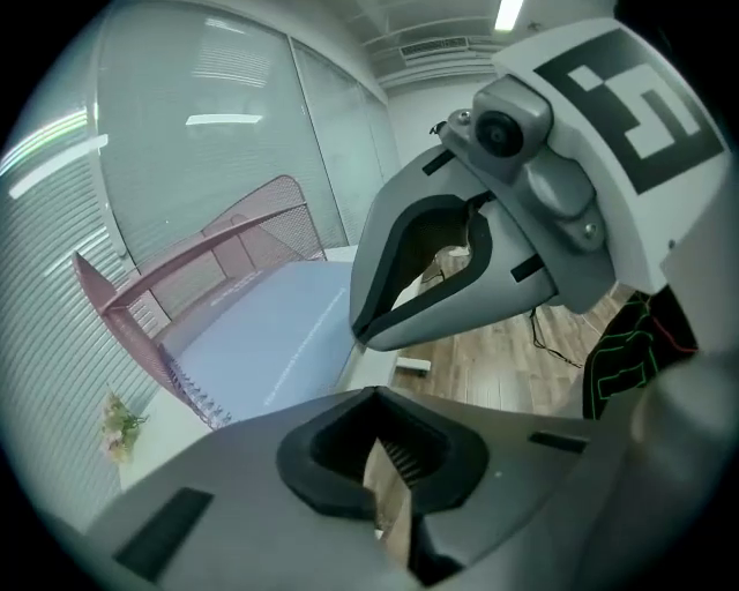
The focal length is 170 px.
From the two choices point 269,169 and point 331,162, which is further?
point 331,162

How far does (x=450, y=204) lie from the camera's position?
0.294ft

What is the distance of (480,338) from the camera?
1101mm

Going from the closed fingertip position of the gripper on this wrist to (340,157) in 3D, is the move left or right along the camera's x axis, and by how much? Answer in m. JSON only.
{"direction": "left", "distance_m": 0.237}

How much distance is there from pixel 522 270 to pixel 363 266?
9.5cm

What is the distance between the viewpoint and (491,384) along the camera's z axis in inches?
33.02

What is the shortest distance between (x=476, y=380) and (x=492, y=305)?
109.7 cm

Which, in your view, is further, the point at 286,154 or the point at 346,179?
the point at 346,179

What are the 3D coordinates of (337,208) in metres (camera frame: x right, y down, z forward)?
(-0.229, -0.596, 1.088)

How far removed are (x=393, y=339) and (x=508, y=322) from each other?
4.849ft

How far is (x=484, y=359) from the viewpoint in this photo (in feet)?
3.198

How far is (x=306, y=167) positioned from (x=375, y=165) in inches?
44.22

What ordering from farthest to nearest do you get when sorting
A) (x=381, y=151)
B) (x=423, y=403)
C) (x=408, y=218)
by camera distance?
(x=381, y=151)
(x=408, y=218)
(x=423, y=403)

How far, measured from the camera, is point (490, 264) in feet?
0.270

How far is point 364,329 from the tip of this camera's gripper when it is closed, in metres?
0.035

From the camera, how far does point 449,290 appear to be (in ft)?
0.312

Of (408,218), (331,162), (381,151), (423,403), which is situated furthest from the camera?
(381,151)

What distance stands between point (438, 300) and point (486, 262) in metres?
0.034

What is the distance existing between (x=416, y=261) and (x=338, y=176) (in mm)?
1275

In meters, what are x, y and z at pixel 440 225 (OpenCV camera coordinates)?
(0.045, -0.047, 0.106)

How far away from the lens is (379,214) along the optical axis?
10.8 cm

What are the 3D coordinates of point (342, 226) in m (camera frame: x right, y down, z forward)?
(-0.204, -0.486, 1.152)

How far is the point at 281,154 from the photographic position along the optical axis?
2.123ft

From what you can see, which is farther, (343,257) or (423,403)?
(343,257)

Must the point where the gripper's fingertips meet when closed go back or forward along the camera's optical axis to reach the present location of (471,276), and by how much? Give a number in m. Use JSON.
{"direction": "back", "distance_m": 0.021}

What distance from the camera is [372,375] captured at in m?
0.263

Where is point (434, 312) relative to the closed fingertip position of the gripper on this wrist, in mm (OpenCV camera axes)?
(29, -44, -12)
